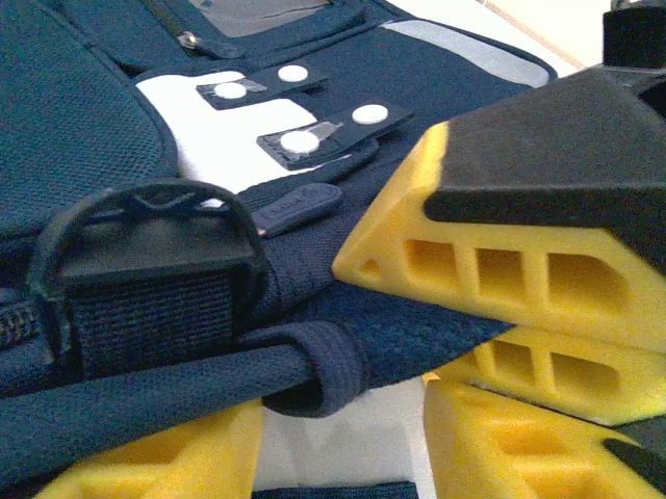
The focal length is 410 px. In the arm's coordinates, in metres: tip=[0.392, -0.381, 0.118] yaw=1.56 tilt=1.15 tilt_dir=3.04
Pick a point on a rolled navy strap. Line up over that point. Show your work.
Rolled navy strap: at (187, 389)
Going straight down, the gripper lands at: (340, 401)
Offset right in the image ≈ -0.030 m
Offset up in the image ≈ -0.009 m, ignoring height (the point only appears above the landing spot because of the viewpoint)
Image right, in the arm's axes = (cos(yaw), sin(yaw)) = (cos(1.56), sin(1.56)) = (0.011, 1.000)
Image up, in the arm's axes = (-sin(yaw), cos(yaw)) = (-1.000, 0.011)
Move = offset right × image right + offset up × image up = -0.030 × (0.011, 1.000) + (-0.009) × (-1.000, 0.011) = (0.009, -0.030) m
Target = tip + move = (0.392, -0.381) + (0.009, -0.030) = (0.401, -0.411) m
Length of the move = √(0.009² + (-0.030)²) = 0.031 m
Lined up to begin with (within 0.02 m)? 0.031 ≥ 0.02, so no
